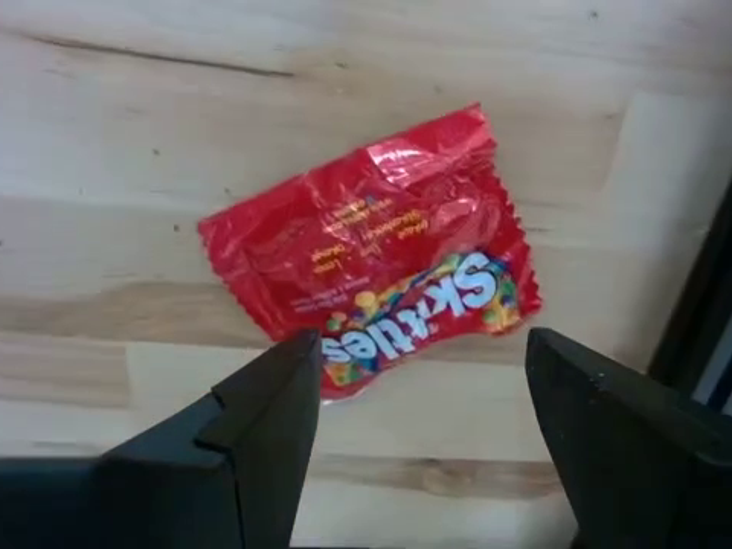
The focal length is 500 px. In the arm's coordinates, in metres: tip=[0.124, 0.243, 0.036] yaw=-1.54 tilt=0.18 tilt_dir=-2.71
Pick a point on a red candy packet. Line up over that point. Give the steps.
Red candy packet: at (374, 252)
Where the gripper would land: (422, 290)
Error right in the picture: about -0.013 m
Error up in the picture: about 0.009 m
Picture right, in the arm's axes = (cos(yaw), sin(yaw)) = (cos(-1.54), sin(-1.54)) = (0.031, -1.000)
Picture up, in the arm's axes = (-sin(yaw), cos(yaw)) = (1.000, 0.031)
Move = error right * picture right + error up * picture up = -0.013 * (0.031, -1.000) + 0.009 * (1.000, 0.031) = (0.009, 0.013) m
Target = tip + move = (0.124, 0.243) + (0.009, 0.013) = (0.133, 0.256) m
Length of the move = sqrt(0.009^2 + 0.013^2) = 0.016 m
Lined up to begin with (within 0.02 m)? 0.016 < 0.02, so yes
